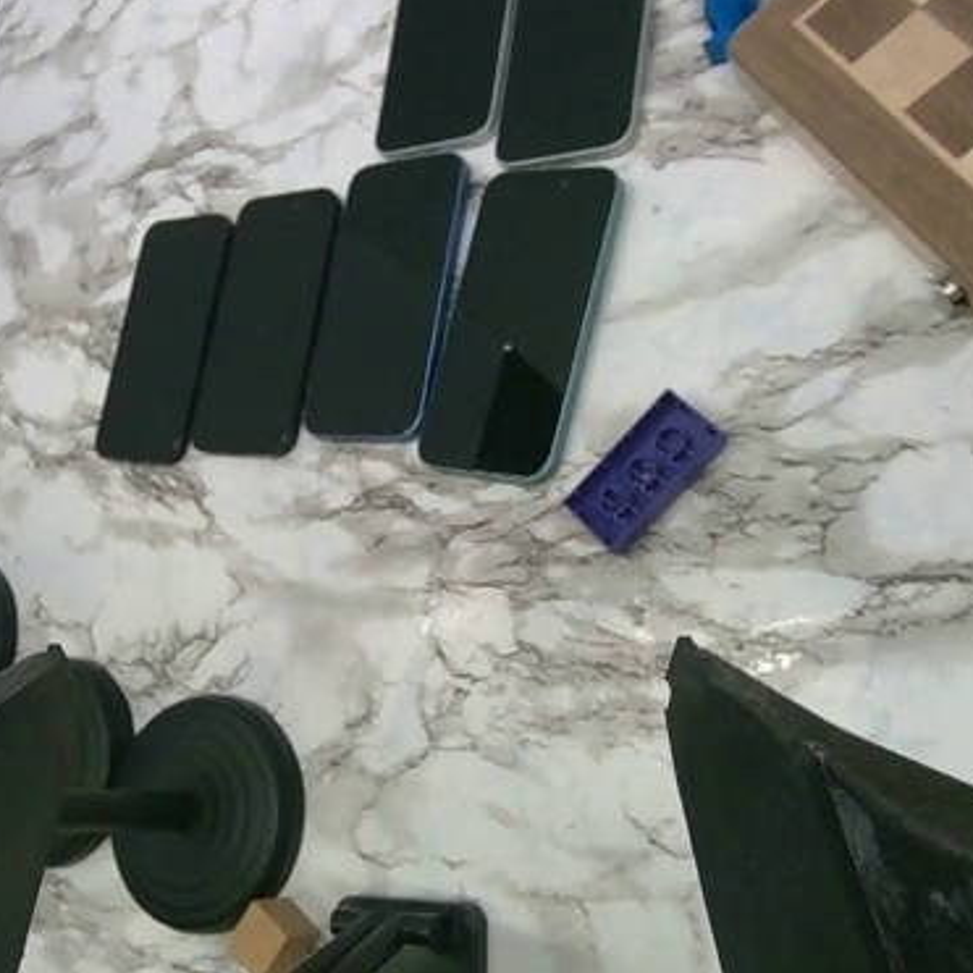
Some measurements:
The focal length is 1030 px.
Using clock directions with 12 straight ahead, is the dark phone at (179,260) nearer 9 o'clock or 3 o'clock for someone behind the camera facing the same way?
9 o'clock
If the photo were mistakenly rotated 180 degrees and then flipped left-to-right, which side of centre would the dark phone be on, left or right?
Left
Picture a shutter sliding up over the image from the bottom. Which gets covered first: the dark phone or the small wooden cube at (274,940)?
The small wooden cube
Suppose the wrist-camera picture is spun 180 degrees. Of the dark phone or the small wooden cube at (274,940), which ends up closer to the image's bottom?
The dark phone
